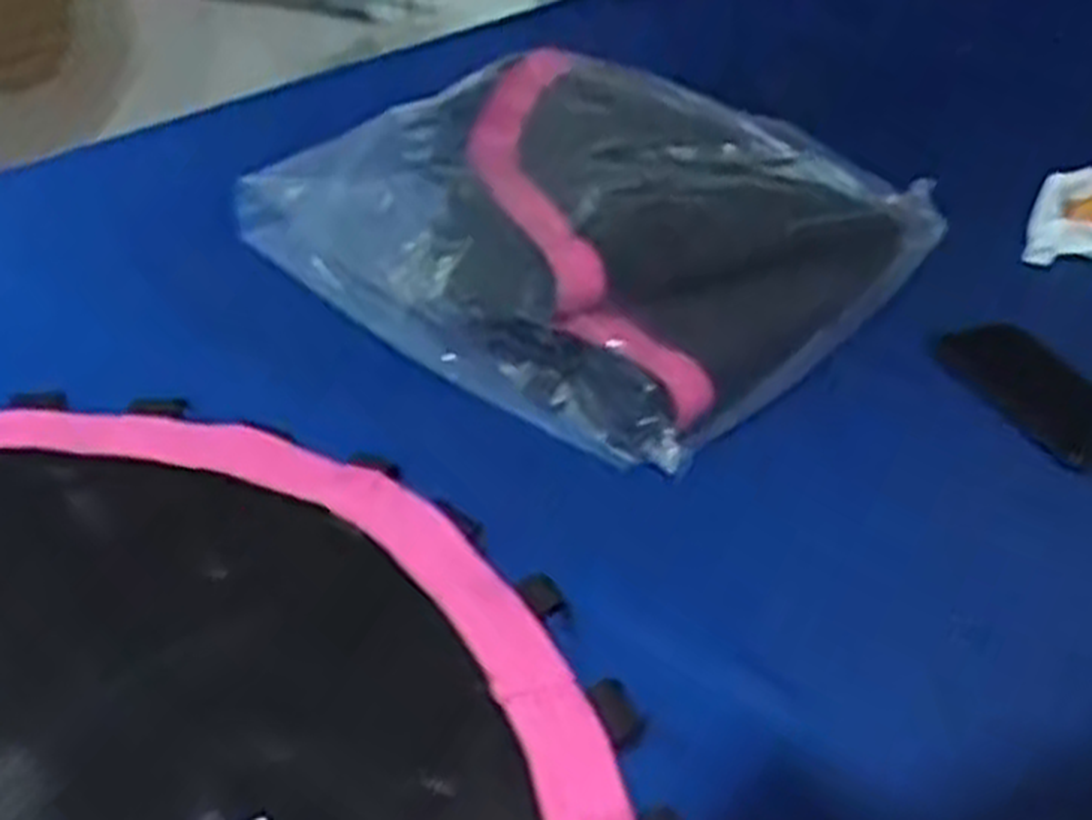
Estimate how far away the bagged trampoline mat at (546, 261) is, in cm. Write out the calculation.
Endpoints: (236, 187), (944, 229)
Physical size ≈ 52.4 cm
Apparent size = sqrt((944 - 236)^2 + (229 - 187)^2) = 709 px
Focal length ≈ 1160 px
Depth = focal length * physical size / apparent size = 1160 * 52.4 / 709 = 85.7 cm
